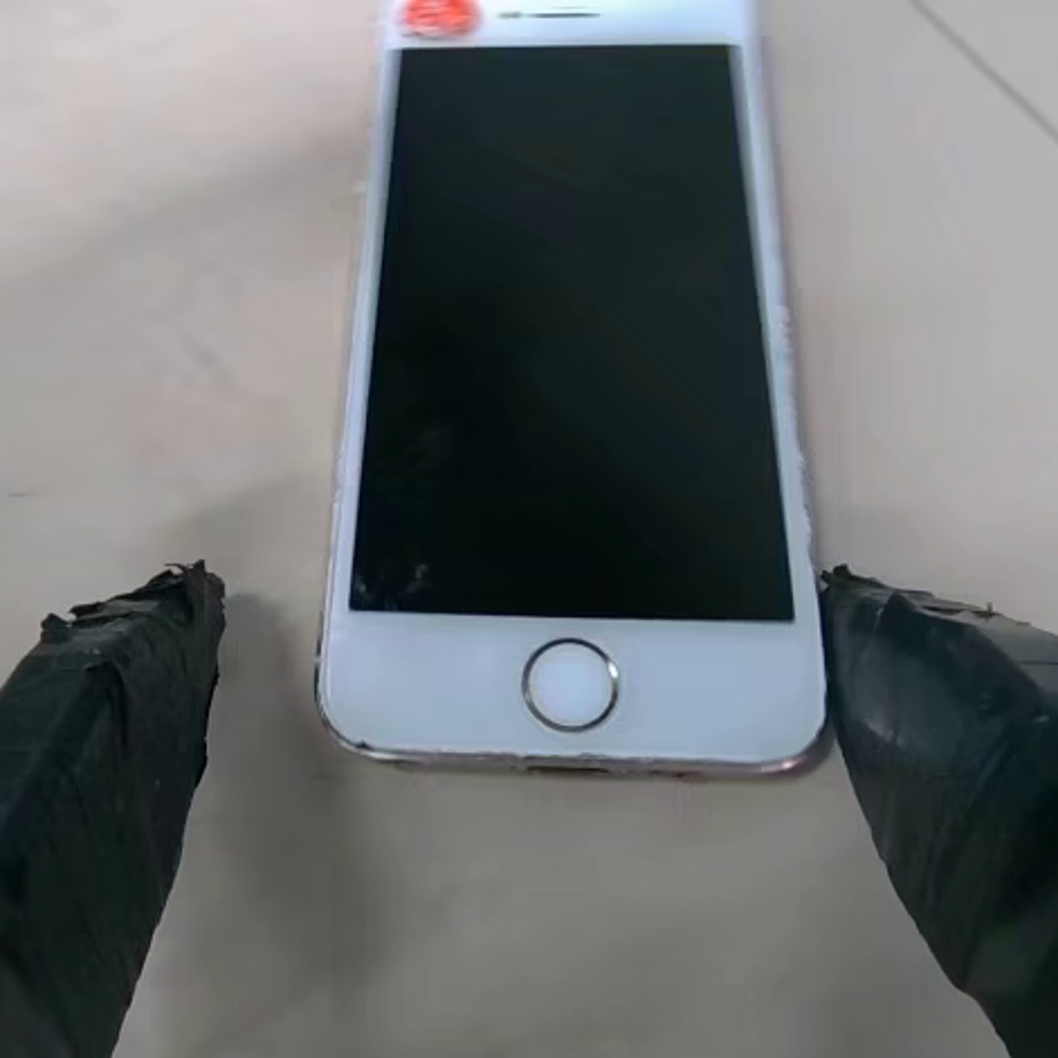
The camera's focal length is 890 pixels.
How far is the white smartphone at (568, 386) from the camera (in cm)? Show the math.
True size ≈ 5.3 cm
Endpoints: (347, 386), (789, 386)
Apparent size = 789 - 347 = 442 px
Depth = focal length · true size / apparent size = 890 · 5.3 / 442 = 10.7 cm
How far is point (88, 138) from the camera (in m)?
0.135
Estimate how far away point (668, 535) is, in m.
0.100
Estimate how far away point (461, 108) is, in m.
0.124
